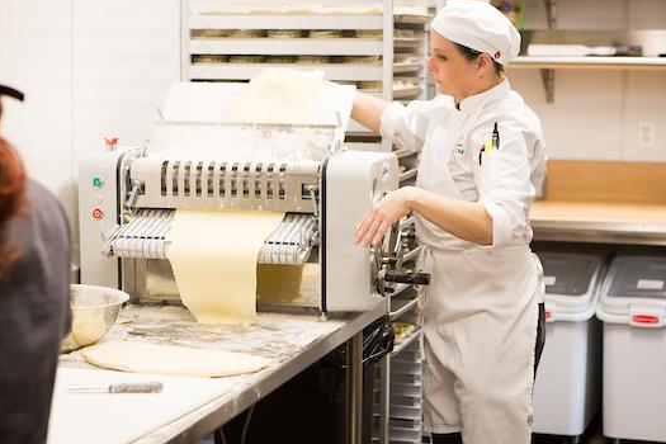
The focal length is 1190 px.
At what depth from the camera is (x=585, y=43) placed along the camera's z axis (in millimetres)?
5246

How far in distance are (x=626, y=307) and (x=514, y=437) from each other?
1.56 m

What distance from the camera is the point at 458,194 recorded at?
3.09 meters

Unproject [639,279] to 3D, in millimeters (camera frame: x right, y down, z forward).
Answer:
(1221, 229, 4746)

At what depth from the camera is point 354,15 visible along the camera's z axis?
11.8 feet

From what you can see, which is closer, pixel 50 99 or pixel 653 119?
pixel 50 99

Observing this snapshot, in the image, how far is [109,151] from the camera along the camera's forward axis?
2935mm

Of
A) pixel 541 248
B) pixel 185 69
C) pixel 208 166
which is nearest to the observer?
pixel 208 166

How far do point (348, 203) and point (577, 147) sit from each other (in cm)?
283

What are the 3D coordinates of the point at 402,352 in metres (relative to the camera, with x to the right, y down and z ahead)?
(0.25, 0.46, 4.20)

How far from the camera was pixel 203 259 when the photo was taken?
2.76 meters

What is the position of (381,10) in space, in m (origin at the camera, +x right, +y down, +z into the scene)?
(0.15, -0.64, 3.58)

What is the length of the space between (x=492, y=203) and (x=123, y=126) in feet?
3.64

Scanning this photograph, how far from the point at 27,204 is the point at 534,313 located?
83.0 inches

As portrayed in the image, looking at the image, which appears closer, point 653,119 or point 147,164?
point 147,164

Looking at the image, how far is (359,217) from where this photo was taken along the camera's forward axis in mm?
2776

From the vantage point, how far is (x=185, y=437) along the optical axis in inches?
77.8

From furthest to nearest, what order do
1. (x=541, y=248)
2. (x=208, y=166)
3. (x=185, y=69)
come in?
1. (x=541, y=248)
2. (x=185, y=69)
3. (x=208, y=166)

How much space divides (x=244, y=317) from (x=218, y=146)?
0.45 meters

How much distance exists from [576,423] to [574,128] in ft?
4.63

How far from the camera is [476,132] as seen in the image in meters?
3.06

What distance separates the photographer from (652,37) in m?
5.17
